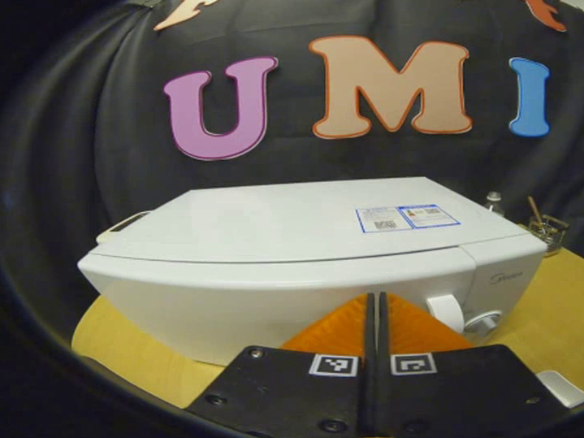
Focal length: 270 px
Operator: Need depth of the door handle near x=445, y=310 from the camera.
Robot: 13.5 centimeters
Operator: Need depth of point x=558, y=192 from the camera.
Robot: 41.7 centimeters
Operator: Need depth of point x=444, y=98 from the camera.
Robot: 43.6 centimeters
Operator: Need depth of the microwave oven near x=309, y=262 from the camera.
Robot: 16.4 centimeters
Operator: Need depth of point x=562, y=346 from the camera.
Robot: 17.2 centimeters
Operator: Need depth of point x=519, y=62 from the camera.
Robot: 31.6 centimeters
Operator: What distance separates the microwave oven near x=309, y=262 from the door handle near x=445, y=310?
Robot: 9.5 centimeters
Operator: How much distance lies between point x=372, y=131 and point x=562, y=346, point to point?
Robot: 59.2 centimeters
